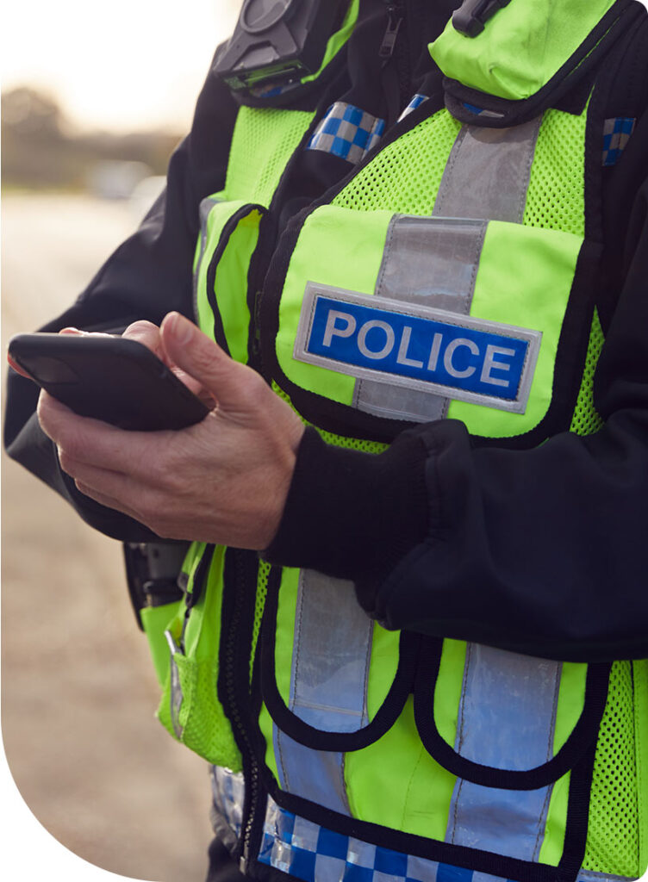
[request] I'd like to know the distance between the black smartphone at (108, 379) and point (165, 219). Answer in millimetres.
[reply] 347
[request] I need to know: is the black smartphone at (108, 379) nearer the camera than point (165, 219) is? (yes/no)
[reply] yes
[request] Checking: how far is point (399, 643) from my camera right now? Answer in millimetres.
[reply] 839
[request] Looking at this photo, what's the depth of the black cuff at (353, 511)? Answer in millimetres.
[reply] 745
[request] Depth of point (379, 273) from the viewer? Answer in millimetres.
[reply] 817
